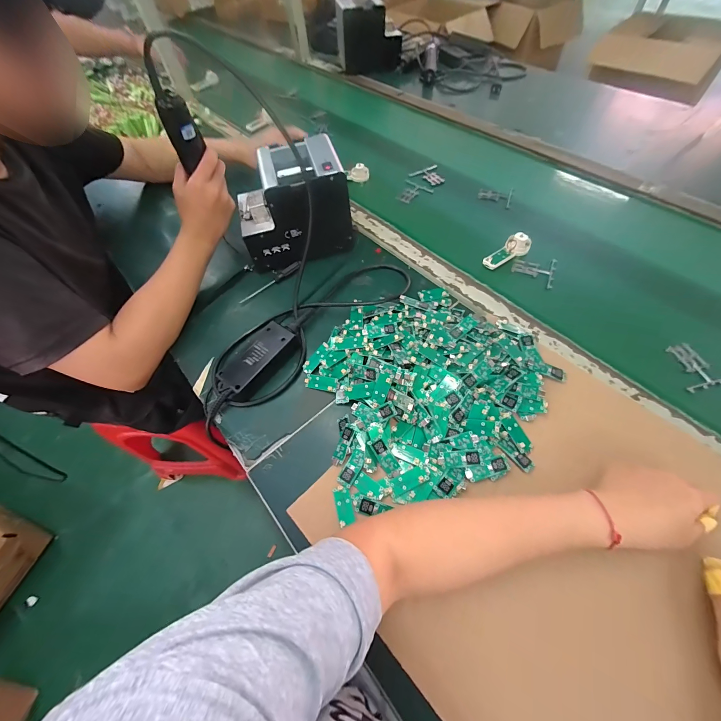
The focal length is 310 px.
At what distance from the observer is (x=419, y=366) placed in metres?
0.415

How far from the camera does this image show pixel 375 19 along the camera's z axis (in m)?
0.873

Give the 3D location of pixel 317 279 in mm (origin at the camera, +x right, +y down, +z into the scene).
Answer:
(-76, -141, 549)

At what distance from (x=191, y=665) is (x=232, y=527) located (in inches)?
44.33

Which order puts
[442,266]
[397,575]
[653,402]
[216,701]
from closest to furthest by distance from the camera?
[216,701]
[397,575]
[653,402]
[442,266]

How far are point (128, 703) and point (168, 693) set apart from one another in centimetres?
1.5

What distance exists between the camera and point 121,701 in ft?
0.448

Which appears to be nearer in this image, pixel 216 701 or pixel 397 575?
pixel 216 701

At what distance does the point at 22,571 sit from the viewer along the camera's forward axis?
92.8 cm

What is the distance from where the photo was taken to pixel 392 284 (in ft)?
1.732

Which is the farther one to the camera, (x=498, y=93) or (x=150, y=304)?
(x=498, y=93)

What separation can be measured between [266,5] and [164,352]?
166.0 cm

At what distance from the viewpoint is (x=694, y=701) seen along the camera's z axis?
263 mm

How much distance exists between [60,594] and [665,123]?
6.823ft

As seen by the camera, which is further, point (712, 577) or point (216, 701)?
point (712, 577)

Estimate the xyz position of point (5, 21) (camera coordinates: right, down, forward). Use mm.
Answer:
(-372, -355, 330)

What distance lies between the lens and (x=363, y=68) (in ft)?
3.186

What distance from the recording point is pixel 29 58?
0.355 m

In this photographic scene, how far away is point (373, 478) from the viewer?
1.244 feet

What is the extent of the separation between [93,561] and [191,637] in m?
1.219

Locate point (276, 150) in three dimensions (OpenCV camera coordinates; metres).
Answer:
(-0.137, -0.343, 0.514)

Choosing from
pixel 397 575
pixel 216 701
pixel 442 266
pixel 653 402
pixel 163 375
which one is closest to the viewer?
pixel 216 701

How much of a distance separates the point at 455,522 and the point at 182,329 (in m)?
0.479
